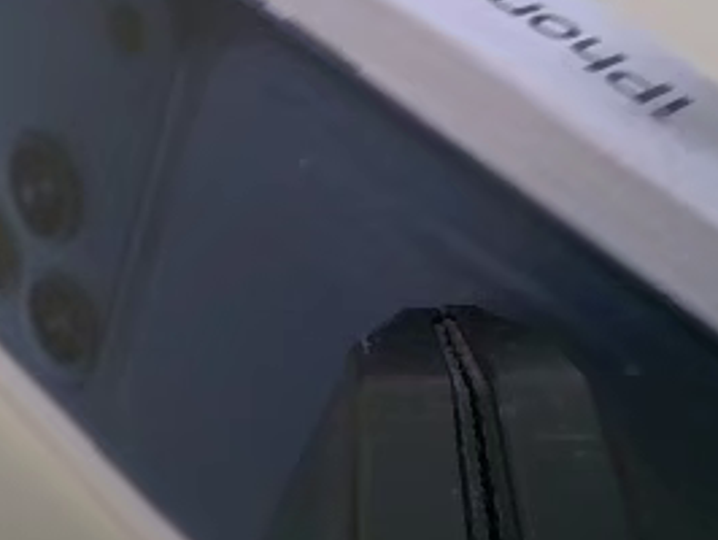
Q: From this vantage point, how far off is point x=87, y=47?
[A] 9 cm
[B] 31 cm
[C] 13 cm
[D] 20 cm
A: C
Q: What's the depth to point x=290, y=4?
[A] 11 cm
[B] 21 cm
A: A
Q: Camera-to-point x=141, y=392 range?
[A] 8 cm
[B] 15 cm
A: B
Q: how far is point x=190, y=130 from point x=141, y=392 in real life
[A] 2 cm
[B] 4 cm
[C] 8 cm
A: B
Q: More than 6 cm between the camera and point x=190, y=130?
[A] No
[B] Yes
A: B
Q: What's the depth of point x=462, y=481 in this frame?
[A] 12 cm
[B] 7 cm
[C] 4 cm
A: B
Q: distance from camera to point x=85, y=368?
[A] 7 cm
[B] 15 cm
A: B
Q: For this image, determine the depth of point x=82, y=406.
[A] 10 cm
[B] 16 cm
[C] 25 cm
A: B
